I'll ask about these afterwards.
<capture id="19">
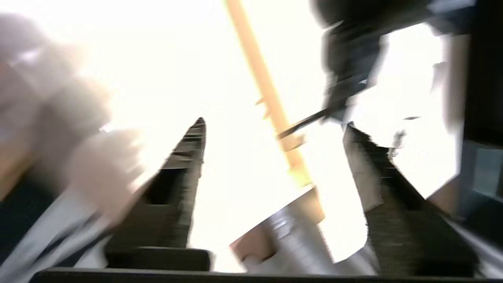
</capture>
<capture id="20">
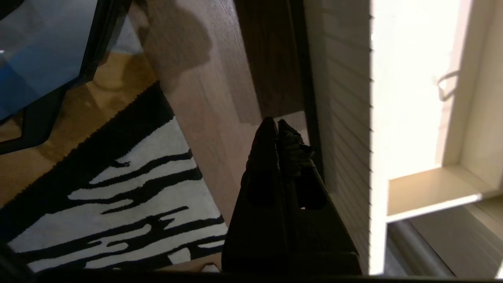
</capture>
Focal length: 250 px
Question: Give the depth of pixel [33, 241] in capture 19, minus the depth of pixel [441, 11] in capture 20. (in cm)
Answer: 34.3 cm

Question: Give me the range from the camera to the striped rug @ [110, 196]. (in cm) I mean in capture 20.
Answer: 70.2 cm

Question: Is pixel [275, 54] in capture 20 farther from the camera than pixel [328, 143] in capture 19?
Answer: yes

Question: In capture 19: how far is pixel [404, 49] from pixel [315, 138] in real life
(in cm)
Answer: 17.8 cm

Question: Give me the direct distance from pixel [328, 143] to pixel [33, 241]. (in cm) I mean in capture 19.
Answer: 74.7 cm

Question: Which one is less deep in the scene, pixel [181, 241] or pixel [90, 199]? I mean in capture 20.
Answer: pixel [90, 199]

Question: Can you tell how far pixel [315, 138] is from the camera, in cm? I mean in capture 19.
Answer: 33.8 cm

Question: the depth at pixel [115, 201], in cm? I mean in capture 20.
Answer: 71.2 cm

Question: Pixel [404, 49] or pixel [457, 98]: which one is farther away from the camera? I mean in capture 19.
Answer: pixel [457, 98]

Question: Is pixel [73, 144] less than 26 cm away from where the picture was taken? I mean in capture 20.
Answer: no

